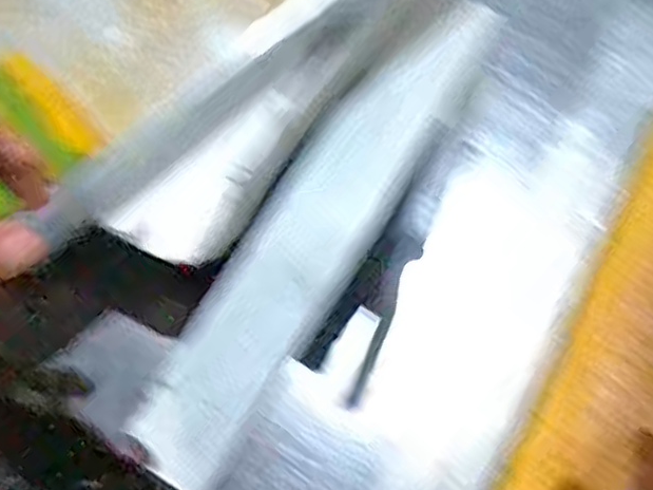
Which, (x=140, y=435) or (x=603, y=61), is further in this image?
(x=603, y=61)

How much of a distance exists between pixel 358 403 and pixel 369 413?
11mm

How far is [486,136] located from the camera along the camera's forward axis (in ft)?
1.946

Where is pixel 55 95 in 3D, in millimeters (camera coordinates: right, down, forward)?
(-163, -90, 424)

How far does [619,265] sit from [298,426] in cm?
27.0

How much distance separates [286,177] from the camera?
54.7 centimetres

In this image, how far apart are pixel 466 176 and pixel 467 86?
0.076 meters

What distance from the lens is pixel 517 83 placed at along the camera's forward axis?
0.606 m

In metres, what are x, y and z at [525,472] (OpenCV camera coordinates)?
(0.143, 0.163, 0.512)

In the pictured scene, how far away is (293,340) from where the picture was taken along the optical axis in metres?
0.546

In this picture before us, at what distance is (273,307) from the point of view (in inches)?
21.39

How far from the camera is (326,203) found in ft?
1.828

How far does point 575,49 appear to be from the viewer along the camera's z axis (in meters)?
0.618

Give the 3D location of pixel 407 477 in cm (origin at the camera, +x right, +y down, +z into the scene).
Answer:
(6.1, 17.4, 53.2)

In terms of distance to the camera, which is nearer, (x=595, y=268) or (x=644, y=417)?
(x=644, y=417)

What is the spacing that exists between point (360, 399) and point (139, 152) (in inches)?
9.79

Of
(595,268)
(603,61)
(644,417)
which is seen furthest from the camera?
(603,61)

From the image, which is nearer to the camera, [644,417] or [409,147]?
[644,417]

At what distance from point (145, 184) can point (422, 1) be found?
0.272m

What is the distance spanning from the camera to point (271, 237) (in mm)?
541

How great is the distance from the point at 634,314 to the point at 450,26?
265 mm

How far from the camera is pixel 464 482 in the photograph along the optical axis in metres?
0.525

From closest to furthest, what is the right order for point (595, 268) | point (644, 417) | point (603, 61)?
point (644, 417) < point (595, 268) < point (603, 61)
